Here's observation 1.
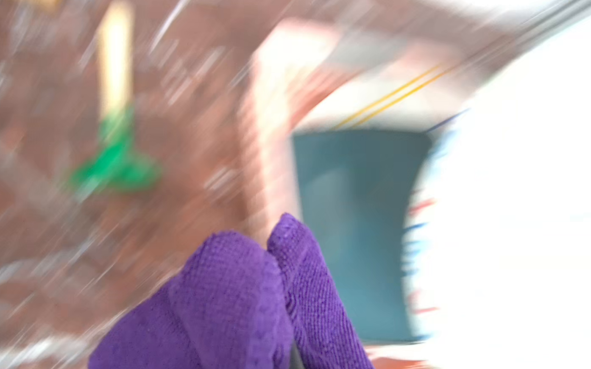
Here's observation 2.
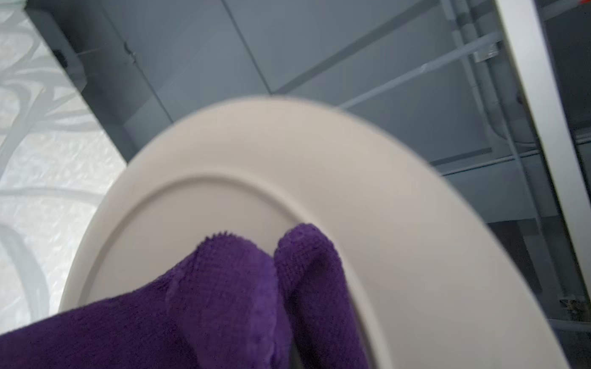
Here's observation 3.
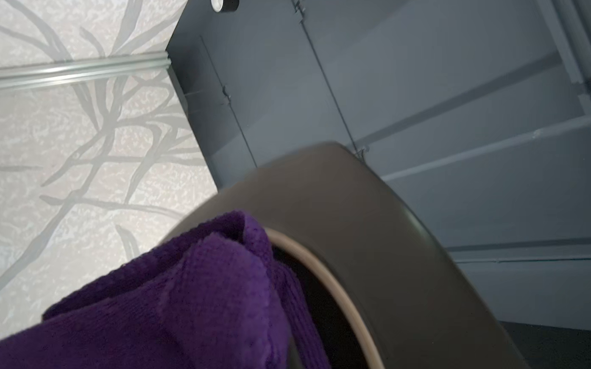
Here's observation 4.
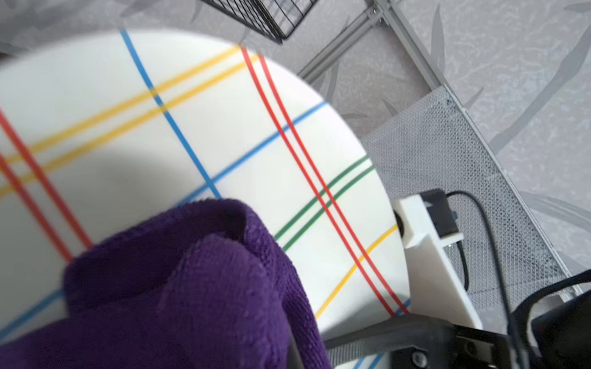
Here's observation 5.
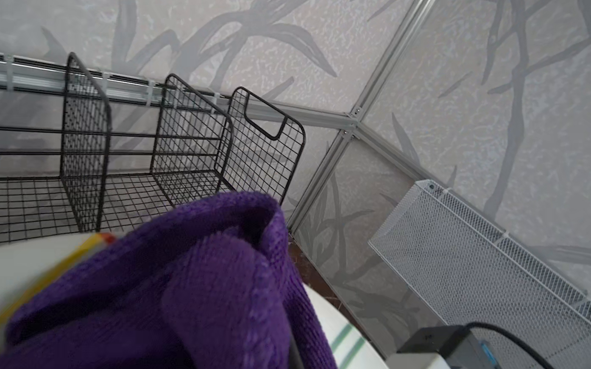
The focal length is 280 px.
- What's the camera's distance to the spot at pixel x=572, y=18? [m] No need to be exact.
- 0.56 metres
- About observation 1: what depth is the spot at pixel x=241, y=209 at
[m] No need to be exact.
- 0.28 metres
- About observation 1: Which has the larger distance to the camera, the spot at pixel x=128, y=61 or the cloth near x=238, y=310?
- The spot at pixel x=128, y=61
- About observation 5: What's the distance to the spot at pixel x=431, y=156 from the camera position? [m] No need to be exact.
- 0.72 metres
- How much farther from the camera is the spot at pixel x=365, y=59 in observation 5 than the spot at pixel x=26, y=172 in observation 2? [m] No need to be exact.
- 0.25 metres
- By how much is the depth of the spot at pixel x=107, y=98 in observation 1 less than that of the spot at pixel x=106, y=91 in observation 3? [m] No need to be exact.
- 0.37 metres
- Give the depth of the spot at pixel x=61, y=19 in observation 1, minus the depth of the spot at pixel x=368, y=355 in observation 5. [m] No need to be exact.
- 0.12 metres
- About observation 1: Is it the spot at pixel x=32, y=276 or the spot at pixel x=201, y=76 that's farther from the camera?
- The spot at pixel x=201, y=76
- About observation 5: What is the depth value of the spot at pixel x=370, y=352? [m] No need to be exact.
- 0.13 metres
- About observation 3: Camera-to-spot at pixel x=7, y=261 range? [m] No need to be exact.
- 0.44 metres
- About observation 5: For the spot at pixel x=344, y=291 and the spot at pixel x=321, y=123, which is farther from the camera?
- The spot at pixel x=344, y=291
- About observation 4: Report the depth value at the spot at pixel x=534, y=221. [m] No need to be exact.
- 0.55 metres
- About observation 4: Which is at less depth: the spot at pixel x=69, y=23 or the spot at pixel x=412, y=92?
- The spot at pixel x=69, y=23
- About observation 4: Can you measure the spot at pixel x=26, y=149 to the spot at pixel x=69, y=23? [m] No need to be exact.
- 0.44 metres
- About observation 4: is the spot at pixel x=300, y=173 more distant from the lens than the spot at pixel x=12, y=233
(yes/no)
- Yes
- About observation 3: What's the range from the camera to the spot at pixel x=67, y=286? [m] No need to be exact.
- 0.49 metres
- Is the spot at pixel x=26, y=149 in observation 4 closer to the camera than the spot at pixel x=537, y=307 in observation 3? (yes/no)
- Yes
